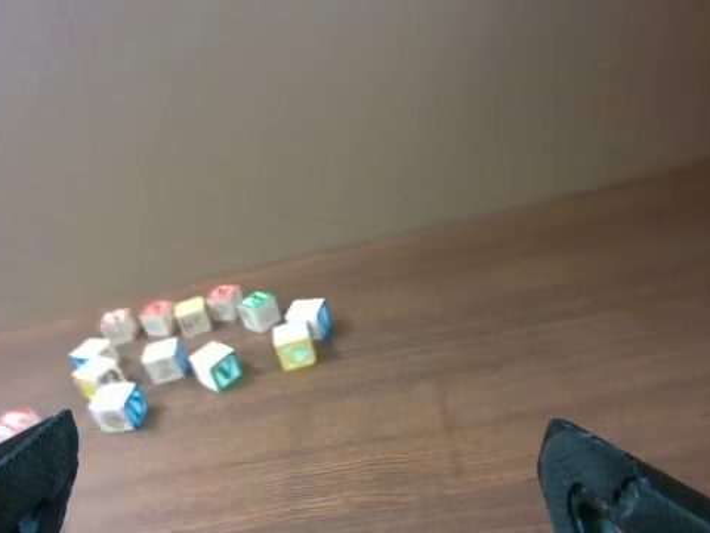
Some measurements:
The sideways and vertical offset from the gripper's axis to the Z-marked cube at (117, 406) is 16 centimetres to the left and 20 centimetres down.
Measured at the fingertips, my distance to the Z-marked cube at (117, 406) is 35 centimetres.
